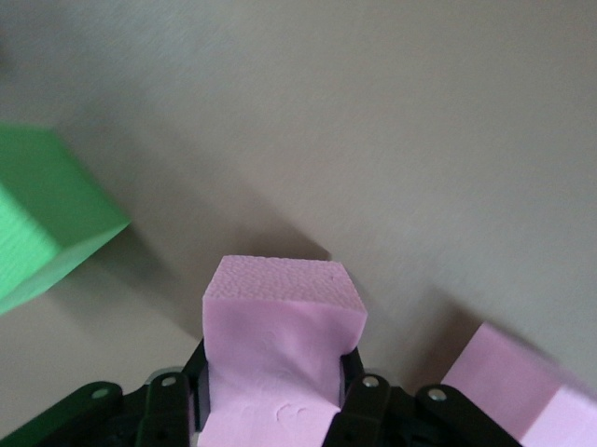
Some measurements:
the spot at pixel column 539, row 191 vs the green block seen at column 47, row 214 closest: green block seen at column 47, row 214
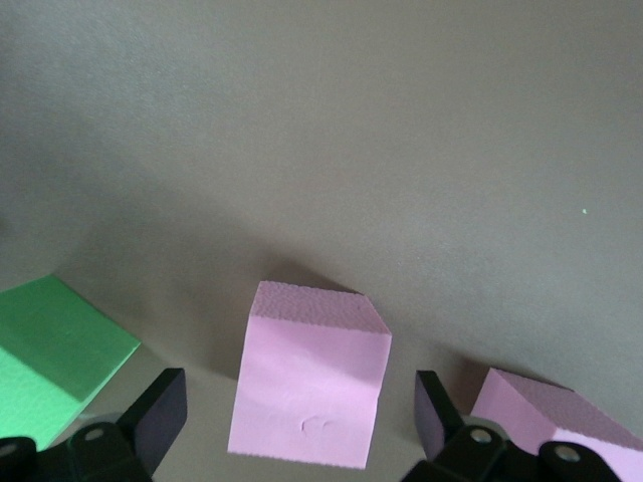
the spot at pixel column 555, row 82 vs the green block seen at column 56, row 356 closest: green block seen at column 56, row 356
